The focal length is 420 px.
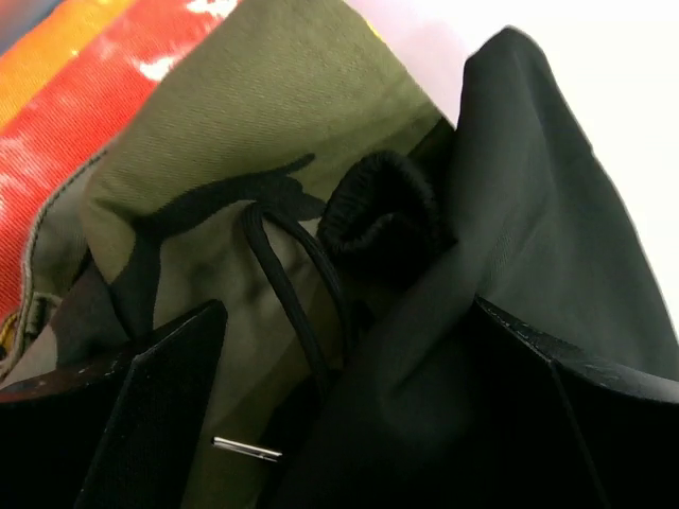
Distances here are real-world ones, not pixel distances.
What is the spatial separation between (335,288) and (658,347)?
159mm

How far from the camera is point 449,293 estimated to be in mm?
116

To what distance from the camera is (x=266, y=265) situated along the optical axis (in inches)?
5.04

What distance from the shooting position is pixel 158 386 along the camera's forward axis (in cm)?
9.8

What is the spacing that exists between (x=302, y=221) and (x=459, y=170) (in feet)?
0.175

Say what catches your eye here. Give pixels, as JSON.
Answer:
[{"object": "black trousers", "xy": [530, 233]}, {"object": "black drawstring", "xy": [278, 271]}, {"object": "camouflage cloth", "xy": [265, 117]}]

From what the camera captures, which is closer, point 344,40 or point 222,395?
point 344,40

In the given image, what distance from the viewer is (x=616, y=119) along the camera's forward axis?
23.3cm

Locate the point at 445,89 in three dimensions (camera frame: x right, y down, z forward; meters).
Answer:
(0.060, -0.100, 0.248)

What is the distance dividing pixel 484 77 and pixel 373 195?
5.5 cm

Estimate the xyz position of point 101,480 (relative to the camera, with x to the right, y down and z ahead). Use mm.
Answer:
(-45, 42, 76)

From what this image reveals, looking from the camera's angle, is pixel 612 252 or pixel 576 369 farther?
pixel 612 252

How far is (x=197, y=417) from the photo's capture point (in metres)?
0.122

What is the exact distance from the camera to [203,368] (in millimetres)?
125

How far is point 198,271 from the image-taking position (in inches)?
5.03

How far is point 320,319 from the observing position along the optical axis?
0.473 feet

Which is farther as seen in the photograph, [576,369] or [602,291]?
[602,291]

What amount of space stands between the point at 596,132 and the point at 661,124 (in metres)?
0.032
